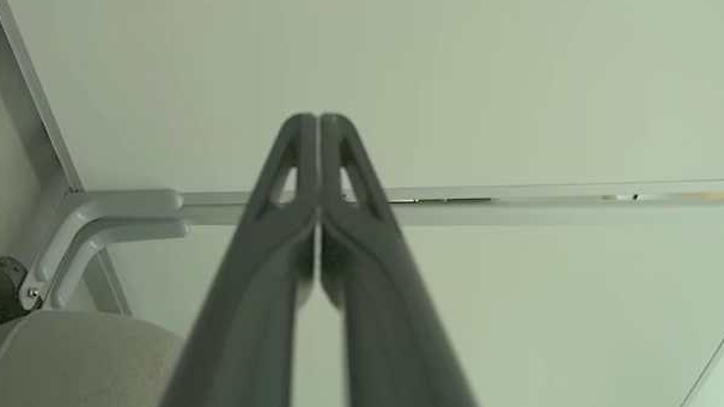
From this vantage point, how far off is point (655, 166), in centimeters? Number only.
89.5
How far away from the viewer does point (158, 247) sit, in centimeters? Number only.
101.0
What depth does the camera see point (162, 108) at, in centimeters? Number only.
79.5
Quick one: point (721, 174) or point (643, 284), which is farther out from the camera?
point (643, 284)
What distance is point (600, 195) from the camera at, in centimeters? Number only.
94.1
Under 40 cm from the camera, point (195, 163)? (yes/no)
no
